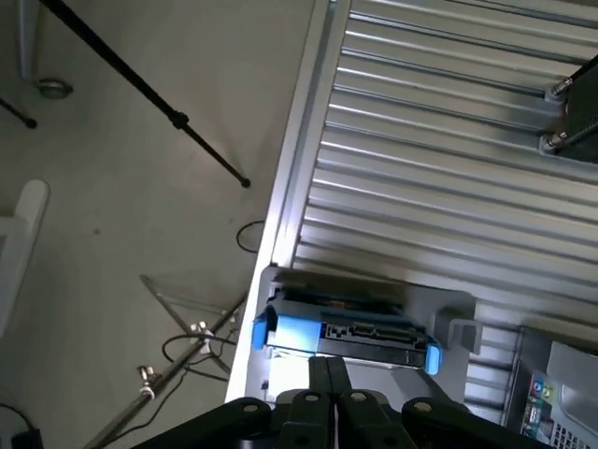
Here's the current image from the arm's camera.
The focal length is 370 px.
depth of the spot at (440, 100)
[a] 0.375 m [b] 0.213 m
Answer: [a]
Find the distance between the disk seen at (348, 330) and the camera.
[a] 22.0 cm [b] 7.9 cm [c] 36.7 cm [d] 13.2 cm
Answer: [a]
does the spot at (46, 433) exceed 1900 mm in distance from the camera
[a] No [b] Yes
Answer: [a]
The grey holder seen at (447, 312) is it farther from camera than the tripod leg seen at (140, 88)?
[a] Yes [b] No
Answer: [b]
